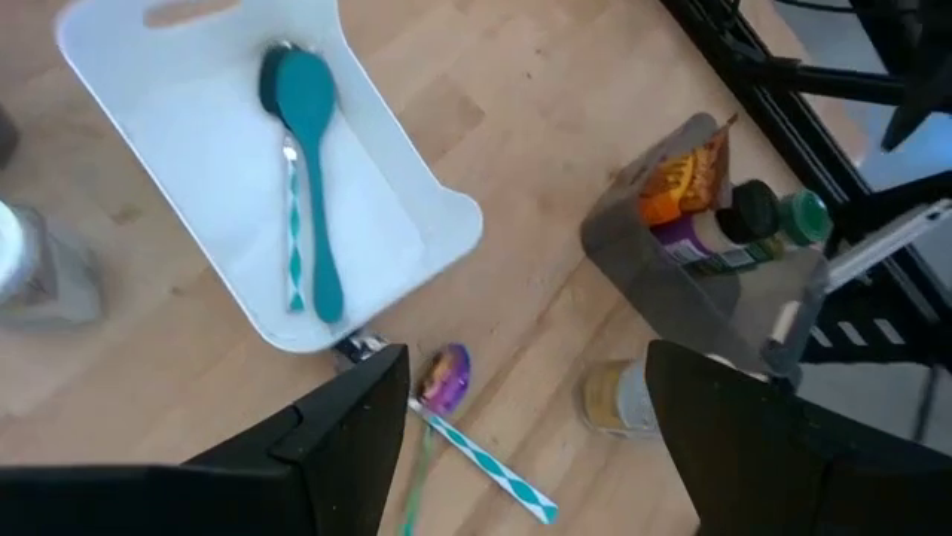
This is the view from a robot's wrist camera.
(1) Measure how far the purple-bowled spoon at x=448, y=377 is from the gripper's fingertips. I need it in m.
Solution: about 0.218 metres
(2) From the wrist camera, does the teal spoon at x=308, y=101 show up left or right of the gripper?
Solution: left
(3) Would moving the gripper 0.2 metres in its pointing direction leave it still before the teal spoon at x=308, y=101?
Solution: yep
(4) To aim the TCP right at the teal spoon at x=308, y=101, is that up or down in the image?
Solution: up
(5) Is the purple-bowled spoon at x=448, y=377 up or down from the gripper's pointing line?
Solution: down
